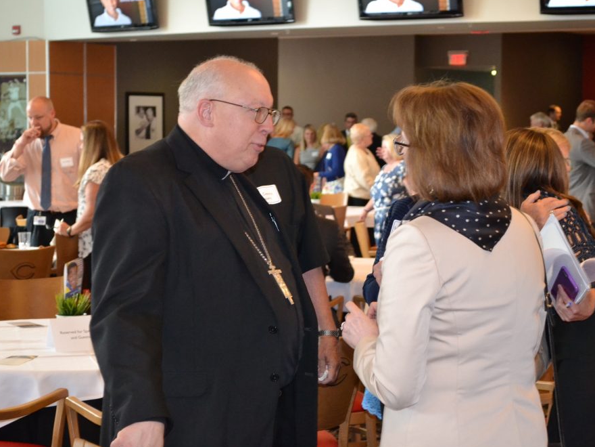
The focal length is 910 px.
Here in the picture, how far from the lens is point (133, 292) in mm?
1997

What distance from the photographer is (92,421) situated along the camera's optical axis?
3.07m

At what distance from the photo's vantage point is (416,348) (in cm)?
189

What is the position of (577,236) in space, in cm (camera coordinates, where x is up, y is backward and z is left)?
(-4, -290, -89)

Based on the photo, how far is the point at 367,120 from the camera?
44.0 ft

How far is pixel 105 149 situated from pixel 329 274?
181 cm

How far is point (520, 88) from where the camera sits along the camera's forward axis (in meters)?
16.7

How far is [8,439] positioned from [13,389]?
13.6 inches

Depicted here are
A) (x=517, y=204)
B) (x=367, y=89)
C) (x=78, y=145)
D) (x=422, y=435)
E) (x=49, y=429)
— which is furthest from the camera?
(x=367, y=89)

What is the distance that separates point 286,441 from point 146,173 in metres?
0.79

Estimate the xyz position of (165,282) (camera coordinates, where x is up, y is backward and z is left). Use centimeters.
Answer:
(-14, -210, 30)

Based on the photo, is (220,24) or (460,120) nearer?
(460,120)

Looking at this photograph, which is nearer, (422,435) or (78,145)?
(422,435)

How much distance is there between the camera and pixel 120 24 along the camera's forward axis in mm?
10199

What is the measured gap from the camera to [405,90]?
2.11 meters

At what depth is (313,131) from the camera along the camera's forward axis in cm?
1374

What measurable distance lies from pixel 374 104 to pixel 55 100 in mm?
7212

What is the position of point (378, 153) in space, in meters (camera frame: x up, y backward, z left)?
(0.58, -7.56, -0.67)

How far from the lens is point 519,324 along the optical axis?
6.56 feet

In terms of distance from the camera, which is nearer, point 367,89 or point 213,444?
point 213,444

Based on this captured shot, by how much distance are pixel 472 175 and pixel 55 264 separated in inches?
187

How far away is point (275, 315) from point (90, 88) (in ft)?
32.5

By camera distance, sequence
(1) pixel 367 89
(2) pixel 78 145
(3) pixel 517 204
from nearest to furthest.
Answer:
1. (3) pixel 517 204
2. (2) pixel 78 145
3. (1) pixel 367 89
